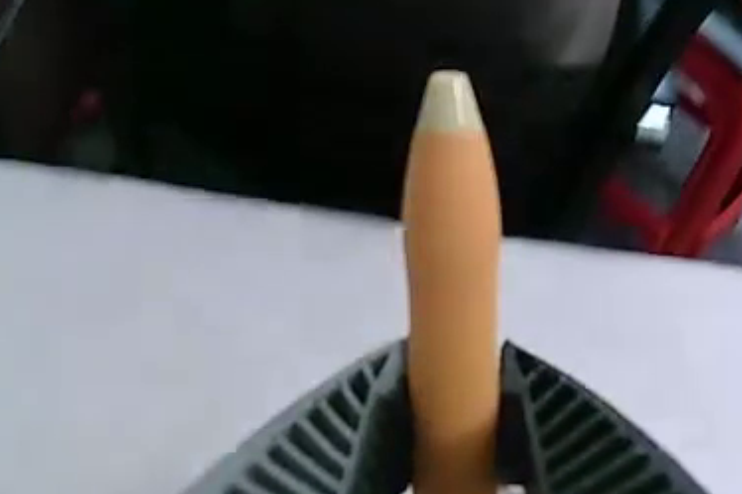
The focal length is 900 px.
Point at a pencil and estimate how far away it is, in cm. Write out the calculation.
Location: (453, 201)
Edge pixels: (407, 372), (498, 372)
Apparent size = 498 - 407 = 91 px
Real size ~ 1.2 cm
Depth = focal length * real size / apparent size = 900 * 1.2 / 91 = 11.9 cm
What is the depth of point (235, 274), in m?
0.455
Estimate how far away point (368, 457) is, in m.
0.108
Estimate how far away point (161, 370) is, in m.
0.419
